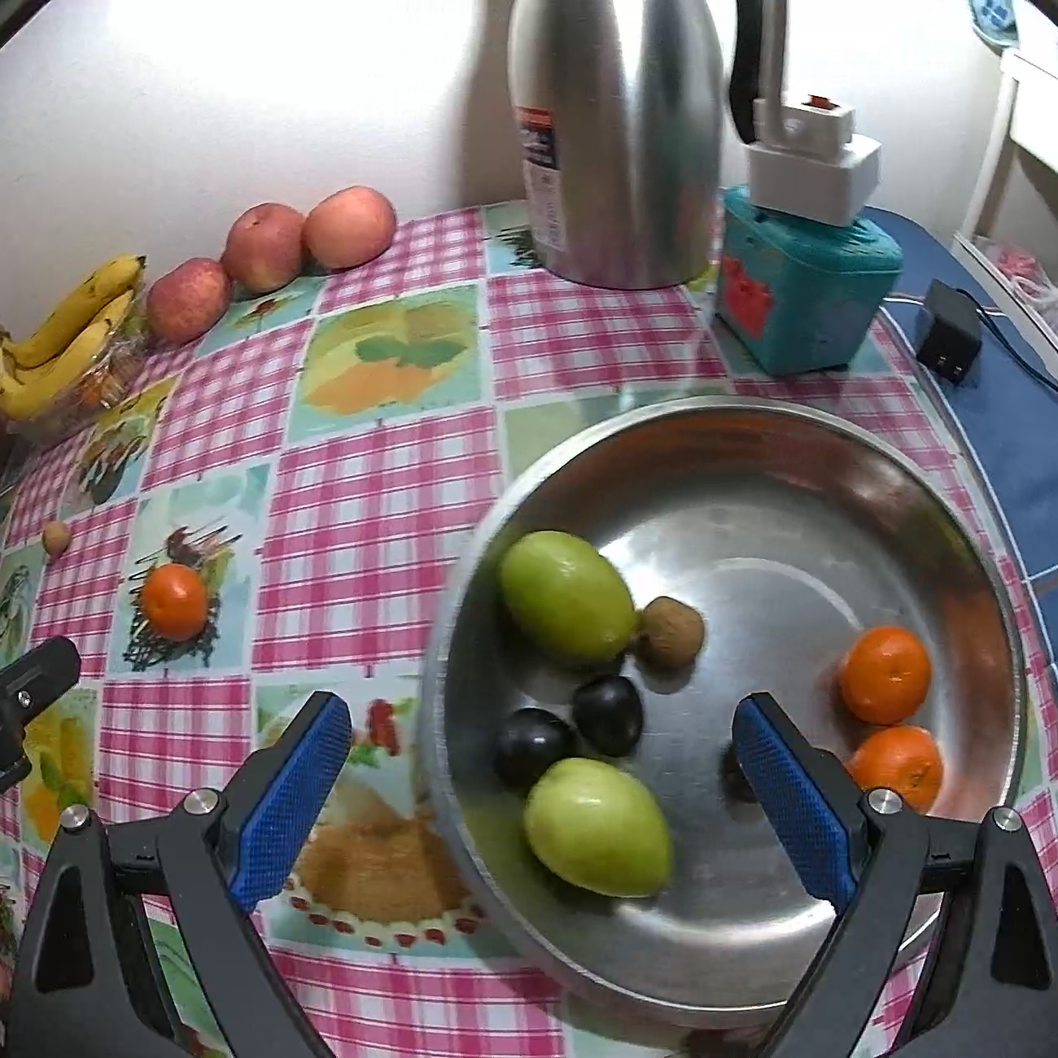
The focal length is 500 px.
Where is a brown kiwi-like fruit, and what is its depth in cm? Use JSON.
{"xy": [670, 633], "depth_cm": 16.3}
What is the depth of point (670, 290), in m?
0.275
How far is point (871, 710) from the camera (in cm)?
14.4
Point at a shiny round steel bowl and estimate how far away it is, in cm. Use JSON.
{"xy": [784, 455], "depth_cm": 19.3}
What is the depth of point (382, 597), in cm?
20.5
